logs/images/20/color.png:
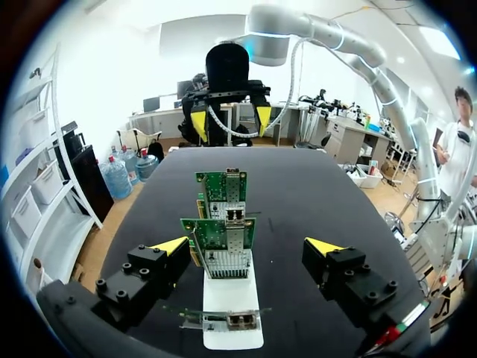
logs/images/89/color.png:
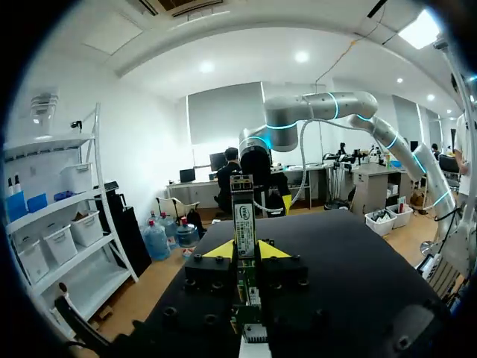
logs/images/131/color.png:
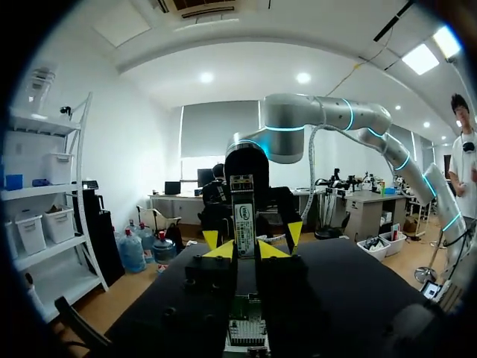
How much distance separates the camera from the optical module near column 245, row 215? 0.11 m
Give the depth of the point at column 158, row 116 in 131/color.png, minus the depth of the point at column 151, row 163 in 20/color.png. 1.24 m
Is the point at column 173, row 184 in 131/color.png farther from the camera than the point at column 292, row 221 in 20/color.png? yes
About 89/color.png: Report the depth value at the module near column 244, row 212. 0.11 m
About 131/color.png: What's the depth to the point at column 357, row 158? 2.66 m
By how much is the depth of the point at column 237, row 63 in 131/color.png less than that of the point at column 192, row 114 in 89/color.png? 1.41 m
